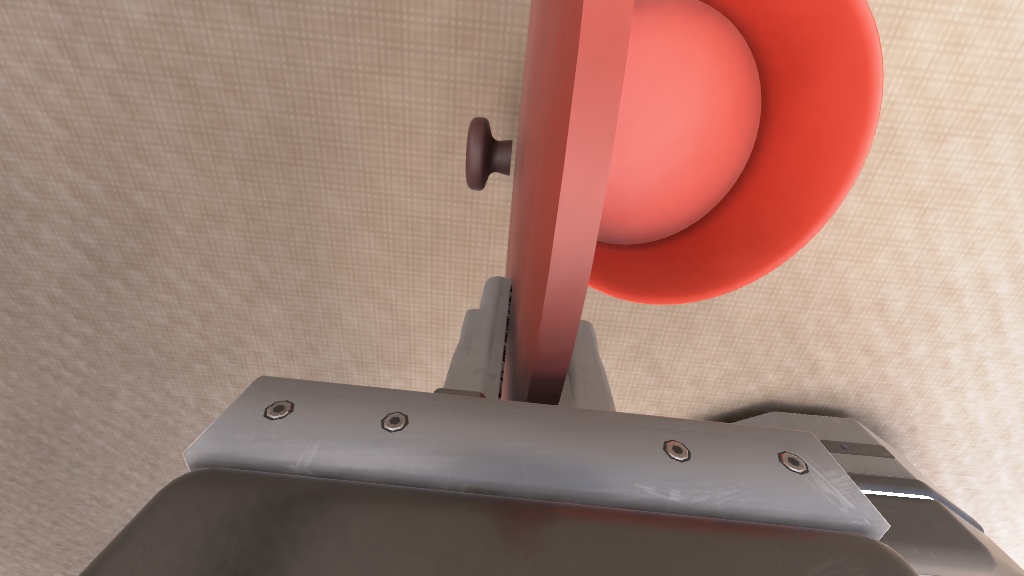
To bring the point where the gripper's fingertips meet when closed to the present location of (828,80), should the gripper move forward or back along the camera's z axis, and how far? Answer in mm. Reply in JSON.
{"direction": "forward", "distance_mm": 189}

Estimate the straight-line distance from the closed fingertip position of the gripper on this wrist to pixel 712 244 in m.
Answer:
0.387

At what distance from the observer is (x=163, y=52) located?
0.460 m

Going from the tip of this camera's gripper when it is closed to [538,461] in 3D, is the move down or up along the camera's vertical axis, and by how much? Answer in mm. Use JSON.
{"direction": "down", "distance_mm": 24}

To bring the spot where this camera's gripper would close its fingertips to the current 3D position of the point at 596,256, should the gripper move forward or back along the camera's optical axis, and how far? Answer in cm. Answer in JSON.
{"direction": "forward", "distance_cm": 31.4}

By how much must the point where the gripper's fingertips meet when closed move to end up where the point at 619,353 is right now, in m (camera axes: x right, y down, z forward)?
(0.170, 0.103, 0.472)

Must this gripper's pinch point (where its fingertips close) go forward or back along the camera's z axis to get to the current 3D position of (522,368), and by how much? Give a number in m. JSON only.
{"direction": "back", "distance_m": 0.069}

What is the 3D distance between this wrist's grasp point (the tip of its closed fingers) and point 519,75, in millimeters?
395

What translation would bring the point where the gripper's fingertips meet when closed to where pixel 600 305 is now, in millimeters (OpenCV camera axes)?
(130, 22, 433)

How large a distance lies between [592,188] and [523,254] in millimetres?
40

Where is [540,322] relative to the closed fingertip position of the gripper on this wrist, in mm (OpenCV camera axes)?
(-1, 2, -83)

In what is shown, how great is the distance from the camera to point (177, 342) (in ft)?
2.129

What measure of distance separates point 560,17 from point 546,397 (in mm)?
79

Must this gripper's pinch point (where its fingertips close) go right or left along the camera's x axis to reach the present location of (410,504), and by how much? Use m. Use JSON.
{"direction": "left", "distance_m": 0.021}

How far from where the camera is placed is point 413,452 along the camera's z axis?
6.3 cm

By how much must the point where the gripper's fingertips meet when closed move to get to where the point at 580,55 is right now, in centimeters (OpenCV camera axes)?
(0.5, -4.3, -10.1)

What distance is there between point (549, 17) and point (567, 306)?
6.5 centimetres

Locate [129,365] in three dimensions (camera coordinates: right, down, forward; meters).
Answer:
(-0.667, 0.135, 0.674)

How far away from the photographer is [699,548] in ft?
0.173

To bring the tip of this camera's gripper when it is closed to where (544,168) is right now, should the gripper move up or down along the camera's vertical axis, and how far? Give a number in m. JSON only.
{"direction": "up", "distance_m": 0.028}
